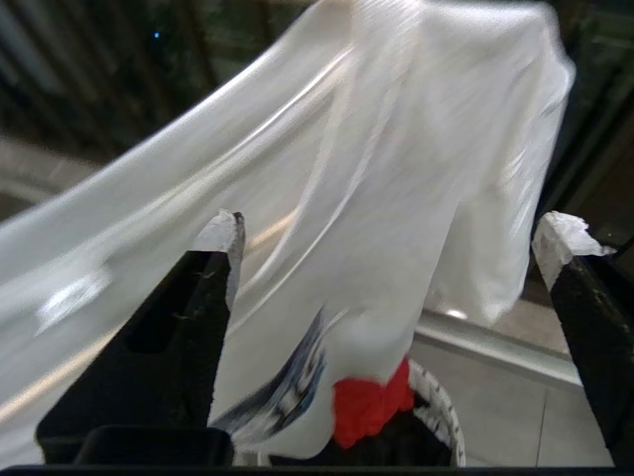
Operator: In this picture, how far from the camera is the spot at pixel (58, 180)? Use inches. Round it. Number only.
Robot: 45
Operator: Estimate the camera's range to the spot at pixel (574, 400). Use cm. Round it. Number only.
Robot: 92
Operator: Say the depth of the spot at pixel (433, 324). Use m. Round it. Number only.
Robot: 1.00
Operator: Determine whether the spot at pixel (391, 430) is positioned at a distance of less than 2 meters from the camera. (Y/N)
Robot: Y
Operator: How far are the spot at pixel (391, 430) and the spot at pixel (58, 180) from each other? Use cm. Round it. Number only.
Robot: 103
